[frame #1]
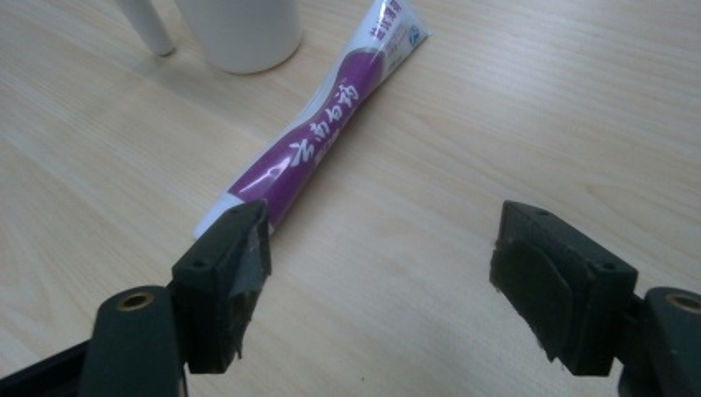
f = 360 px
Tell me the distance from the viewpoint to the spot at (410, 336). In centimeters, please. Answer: The spot at (410, 336) appears at a camera distance of 15.0 centimeters.
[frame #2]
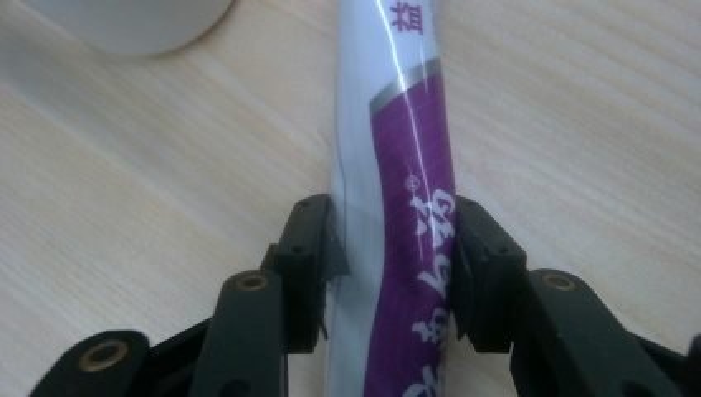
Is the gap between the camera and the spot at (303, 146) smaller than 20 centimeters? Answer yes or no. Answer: yes
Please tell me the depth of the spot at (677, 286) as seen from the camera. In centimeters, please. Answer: The estimated depth of the spot at (677, 286) from the camera is 10.8 centimeters.
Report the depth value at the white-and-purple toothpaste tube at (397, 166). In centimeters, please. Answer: From the lens, the white-and-purple toothpaste tube at (397, 166) is about 7.9 centimeters away.
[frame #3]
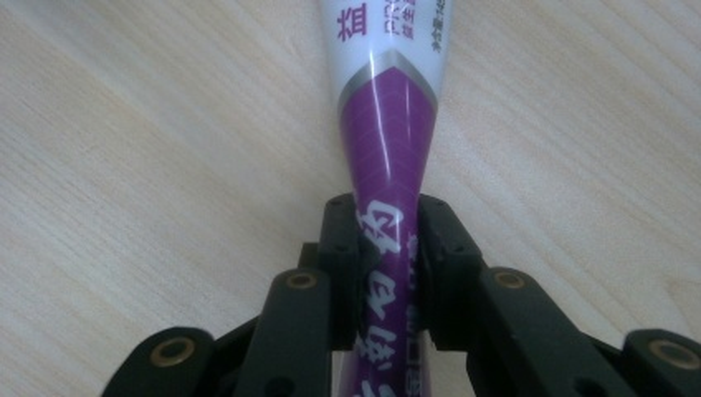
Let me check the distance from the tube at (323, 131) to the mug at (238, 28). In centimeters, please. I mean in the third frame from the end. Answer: The estimated distance from the mug at (238, 28) to the tube at (323, 131) is 8.9 centimeters.
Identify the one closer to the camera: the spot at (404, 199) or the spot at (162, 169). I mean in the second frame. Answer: Between the spot at (404, 199) and the spot at (162, 169), the one closer to the camera is the spot at (404, 199).
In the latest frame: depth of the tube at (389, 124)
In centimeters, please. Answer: The tube at (389, 124) is at a depth of 7.7 centimeters.
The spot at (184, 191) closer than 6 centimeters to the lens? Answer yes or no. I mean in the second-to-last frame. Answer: no
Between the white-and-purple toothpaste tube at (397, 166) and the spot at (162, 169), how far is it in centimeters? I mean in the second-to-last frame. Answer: The distance separating the spot at (162, 169) and the white-and-purple toothpaste tube at (397, 166) is roughly 8.7 centimeters.
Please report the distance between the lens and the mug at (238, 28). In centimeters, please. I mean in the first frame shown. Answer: The mug at (238, 28) has a depth from the camera of 20.4 centimeters.
